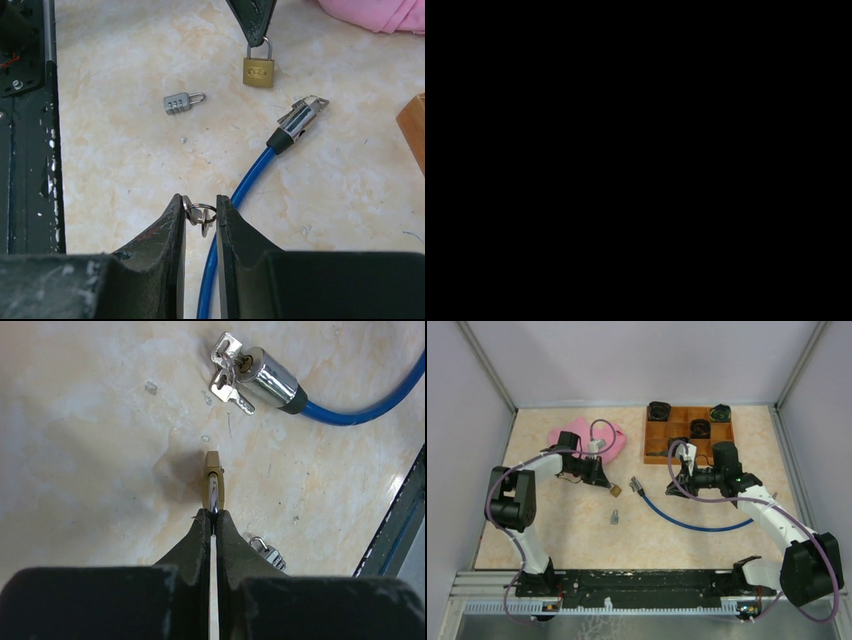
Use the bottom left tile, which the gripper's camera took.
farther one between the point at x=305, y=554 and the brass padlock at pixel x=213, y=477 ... point at x=305, y=554
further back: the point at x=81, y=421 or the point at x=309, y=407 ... point at x=309, y=407
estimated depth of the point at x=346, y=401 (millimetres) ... 282
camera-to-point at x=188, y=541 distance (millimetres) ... 100
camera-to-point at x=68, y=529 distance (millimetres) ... 146
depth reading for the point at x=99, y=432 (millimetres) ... 147
